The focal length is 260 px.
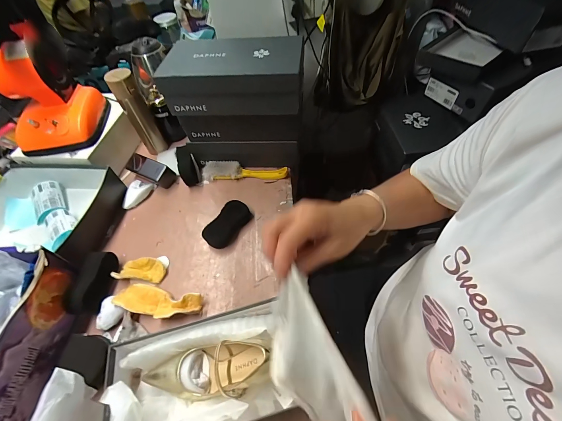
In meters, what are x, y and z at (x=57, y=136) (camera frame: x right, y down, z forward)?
(-0.550, -0.182, 0.650)

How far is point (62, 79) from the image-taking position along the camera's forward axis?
669mm

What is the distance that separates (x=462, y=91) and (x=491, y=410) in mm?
737

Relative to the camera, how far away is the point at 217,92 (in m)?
0.54

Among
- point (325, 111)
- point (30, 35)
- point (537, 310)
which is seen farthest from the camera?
point (325, 111)

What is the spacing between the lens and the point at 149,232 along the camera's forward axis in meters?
0.65

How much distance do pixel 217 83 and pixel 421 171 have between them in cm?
40.8

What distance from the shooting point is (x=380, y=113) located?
1.04 m

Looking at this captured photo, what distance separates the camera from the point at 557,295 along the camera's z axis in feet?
0.58

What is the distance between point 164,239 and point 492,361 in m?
0.62

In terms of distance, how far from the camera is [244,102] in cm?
54.7

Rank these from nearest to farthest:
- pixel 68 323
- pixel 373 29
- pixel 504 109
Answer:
pixel 504 109 < pixel 68 323 < pixel 373 29

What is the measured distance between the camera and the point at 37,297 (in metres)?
0.45

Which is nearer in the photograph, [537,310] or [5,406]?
[537,310]

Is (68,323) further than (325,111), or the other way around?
(325,111)

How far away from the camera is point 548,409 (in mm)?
177

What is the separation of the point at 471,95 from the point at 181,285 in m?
0.85

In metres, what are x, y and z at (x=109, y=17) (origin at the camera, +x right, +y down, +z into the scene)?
(-0.586, -0.662, 0.902)

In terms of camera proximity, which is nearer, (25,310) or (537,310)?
(537,310)

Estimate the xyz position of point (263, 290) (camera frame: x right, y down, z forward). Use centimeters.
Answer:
(-3.7, 16.7, 55.1)

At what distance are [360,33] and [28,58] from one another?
86.3 cm

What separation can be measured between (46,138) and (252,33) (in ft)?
2.51

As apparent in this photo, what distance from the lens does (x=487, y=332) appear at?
0.697 feet
